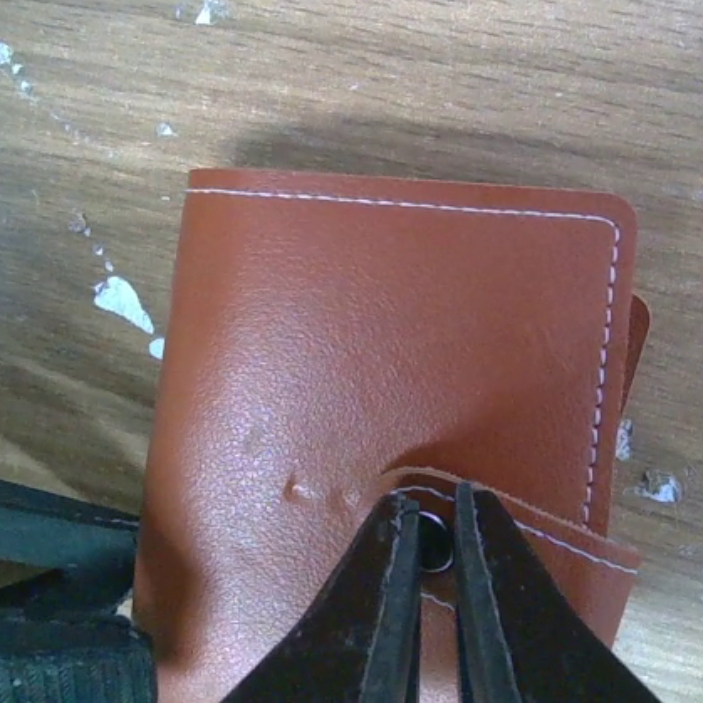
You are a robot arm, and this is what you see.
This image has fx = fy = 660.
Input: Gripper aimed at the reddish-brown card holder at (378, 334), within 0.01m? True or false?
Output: False.
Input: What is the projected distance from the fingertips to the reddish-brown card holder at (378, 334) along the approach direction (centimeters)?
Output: 1.3cm.
